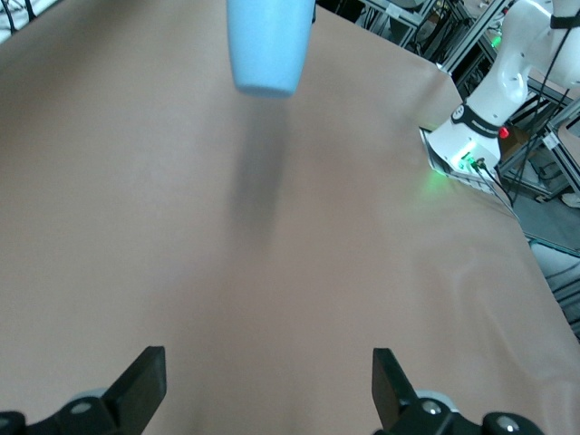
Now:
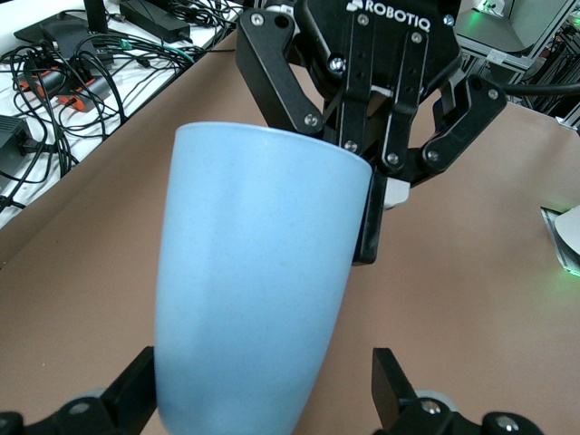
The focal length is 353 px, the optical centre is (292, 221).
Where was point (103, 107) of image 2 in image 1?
out of view
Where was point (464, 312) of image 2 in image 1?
[358, 193]
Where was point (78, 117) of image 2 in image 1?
out of view
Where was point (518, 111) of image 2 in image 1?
[408, 56]
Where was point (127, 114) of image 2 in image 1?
[35, 12]
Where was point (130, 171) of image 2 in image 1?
[51, 66]
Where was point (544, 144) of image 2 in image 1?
[426, 83]
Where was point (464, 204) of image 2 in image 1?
[361, 120]
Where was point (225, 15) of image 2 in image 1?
out of view
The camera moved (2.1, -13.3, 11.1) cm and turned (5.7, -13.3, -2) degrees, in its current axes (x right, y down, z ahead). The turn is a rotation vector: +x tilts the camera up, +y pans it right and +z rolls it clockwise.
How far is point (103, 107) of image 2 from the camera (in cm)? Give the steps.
Same point in image 1: out of view, so can't triangulate
Depth by eye ≈ 69.1 cm
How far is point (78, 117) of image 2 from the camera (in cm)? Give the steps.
Same point in image 1: out of view, so can't triangulate
Depth by eye ≈ 66.5 cm
